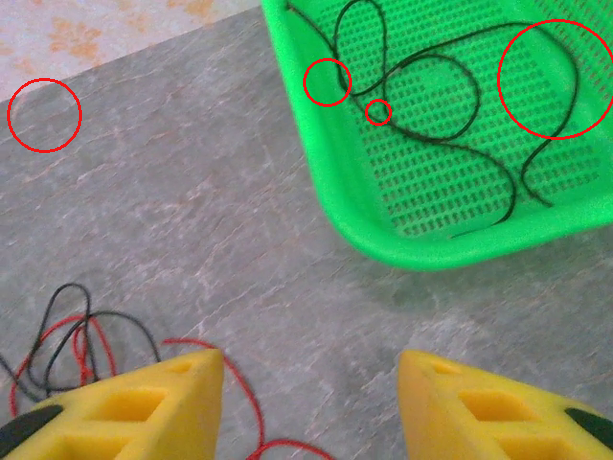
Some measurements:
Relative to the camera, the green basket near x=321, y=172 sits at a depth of 0.228 m.
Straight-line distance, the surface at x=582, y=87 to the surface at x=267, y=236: 0.291 m.
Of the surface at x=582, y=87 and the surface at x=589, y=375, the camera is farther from the surface at x=582, y=87.
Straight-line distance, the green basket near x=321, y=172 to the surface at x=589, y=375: 0.225 m.
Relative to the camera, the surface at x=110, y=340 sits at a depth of 0.321 m.
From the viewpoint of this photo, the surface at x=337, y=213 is 0.218 m away.
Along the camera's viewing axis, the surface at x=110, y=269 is 0.346 m out.
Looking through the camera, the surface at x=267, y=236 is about 0.328 m away.
